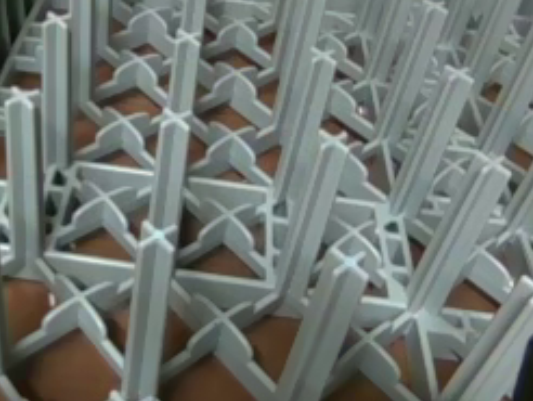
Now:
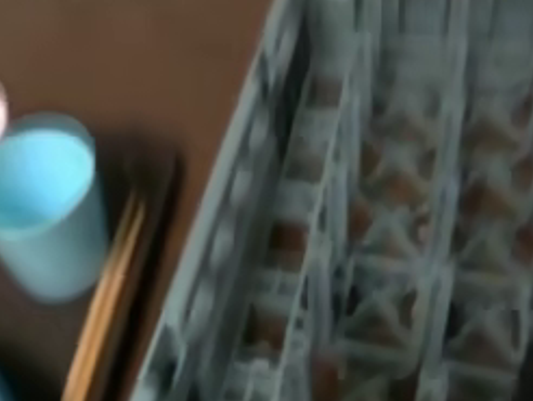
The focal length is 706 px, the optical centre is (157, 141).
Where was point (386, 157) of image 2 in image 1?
[121, 69]
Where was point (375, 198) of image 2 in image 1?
[106, 108]
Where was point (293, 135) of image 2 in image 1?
[17, 44]
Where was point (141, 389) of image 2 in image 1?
out of view
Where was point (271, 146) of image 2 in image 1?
out of view
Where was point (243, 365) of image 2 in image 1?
out of view
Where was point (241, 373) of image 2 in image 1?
out of view
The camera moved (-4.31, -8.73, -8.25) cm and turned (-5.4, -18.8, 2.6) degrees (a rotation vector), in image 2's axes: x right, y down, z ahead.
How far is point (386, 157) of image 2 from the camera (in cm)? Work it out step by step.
Match in image 1: (121, 69)
Lens distortion: small
Corrected for the turn = (121, 69) rotated by (5.4, 18.8, -2.6) degrees = (354, -7)
Shift in y = -7 - 157 = -164 px
Pixels from centre = -7 - 141 = -148 px
Depth = (focal length * move down - pixels from centre * move ahead) / shift = (706 * (-8.73) - (-148) * (-8.25)) / (-164) = (-6163.38 - 1221) / (-164) = -7384.38 / (-164) = 45.0 cm
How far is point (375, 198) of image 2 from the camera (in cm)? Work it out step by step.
Match in image 1: (106, 108)
Lens distortion: small
Corrected for the turn = (106, 108) rotated by (5.4, 18.8, -2.6) degrees = (339, 35)
Shift in y = 35 - 198 = -163 px
Pixels from centre = 35 - 141 = -106 px
Depth = (focal length * move down - pixels from centre * move ahead) / shift = (706 * (-8.73) - (-106) * (-8.25)) / (-163) = (-6163.38 - 874.5) / (-163) = -7037.88 / (-163) = 43.2 cm
